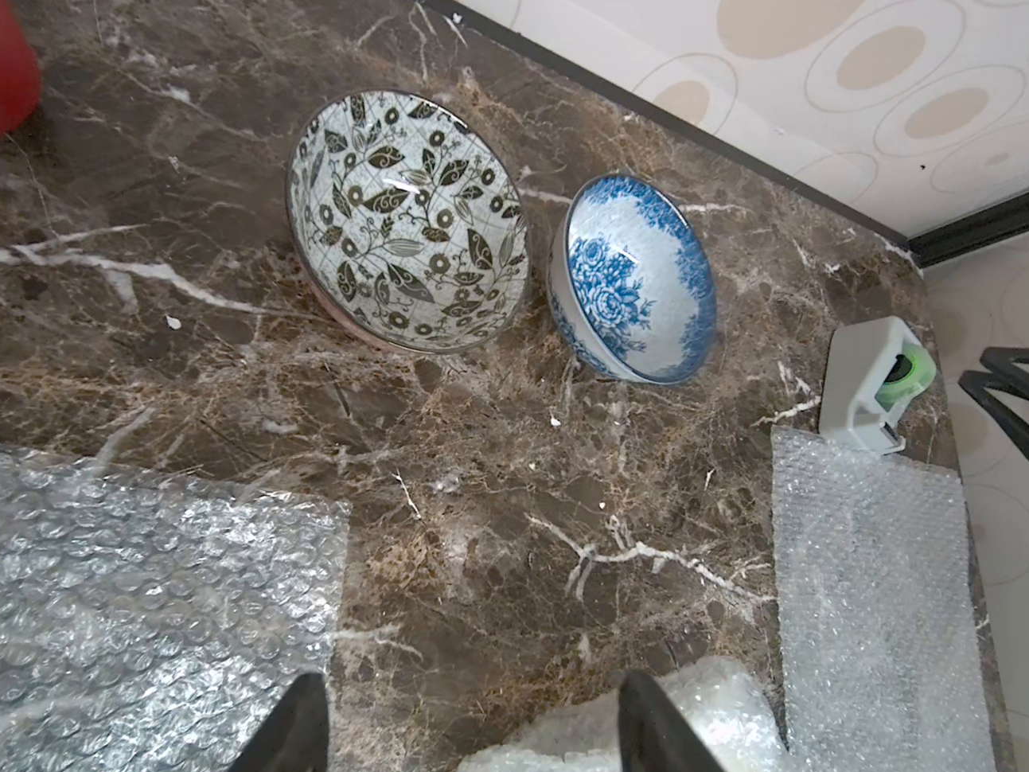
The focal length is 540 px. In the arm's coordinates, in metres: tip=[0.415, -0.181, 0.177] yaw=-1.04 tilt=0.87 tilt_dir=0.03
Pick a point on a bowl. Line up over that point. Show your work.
Bowl: at (629, 273)
Spot straight below the gripper: (287, 619)
Error right in the picture ≈ 0.196 m
Error up in the picture ≈ 0.192 m
Picture right, in the arm's axes = (cos(yaw), sin(yaw)) = (cos(-1.04), sin(-1.04)) = (0.506, -0.862)
Picture up, in the arm's axes = (-sin(yaw), cos(yaw)) = (0.862, 0.506)
Move = error right × picture right + error up × picture up = 0.196 × (0.506, -0.862) + 0.192 × (0.862, 0.506) = (0.265, -0.072) m
Goal = tip + move = (0.415, -0.181) + (0.265, -0.072) = (0.680, -0.253) m
Distance to move = √(0.265² + (-0.072)²) = 0.275 m
Lined up to begin with (within 0.02 m)? 0.275 ≥ 0.02, so no
